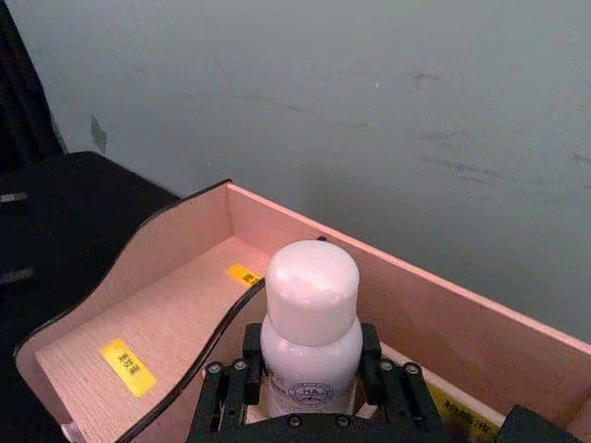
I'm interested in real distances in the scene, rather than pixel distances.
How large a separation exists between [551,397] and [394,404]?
12.1 centimetres

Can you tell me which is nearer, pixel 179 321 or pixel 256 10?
pixel 179 321

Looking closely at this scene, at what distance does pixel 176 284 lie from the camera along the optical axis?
289mm

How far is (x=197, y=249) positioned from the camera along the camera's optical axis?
315 millimetres

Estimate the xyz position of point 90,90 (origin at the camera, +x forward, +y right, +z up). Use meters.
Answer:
(0.626, -0.350, 0.224)

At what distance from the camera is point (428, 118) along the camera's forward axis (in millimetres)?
270

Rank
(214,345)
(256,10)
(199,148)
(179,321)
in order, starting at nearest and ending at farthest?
1. (214,345)
2. (179,321)
3. (256,10)
4. (199,148)

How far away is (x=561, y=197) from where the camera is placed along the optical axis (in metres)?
0.236

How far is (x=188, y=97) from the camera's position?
45.2cm

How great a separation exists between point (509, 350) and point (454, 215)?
0.123 meters

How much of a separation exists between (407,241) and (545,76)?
0.534 ft

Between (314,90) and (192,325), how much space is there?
219 millimetres

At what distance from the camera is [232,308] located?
20.9 cm

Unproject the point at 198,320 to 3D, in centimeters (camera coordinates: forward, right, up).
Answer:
(25.9, -6.8, -6.9)

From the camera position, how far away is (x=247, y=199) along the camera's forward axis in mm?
299

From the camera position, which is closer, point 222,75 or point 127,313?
point 127,313

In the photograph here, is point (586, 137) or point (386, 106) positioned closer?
point (586, 137)

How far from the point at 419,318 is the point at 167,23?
1.330 ft

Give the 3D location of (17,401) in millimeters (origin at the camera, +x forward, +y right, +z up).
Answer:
(299, -227, -147)

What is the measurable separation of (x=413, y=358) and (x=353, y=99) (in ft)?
0.666

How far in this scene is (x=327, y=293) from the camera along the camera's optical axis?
0.403ft

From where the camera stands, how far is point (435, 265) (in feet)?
1.066

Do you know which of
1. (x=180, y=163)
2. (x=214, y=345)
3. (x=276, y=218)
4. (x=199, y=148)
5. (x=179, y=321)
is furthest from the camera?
(x=180, y=163)
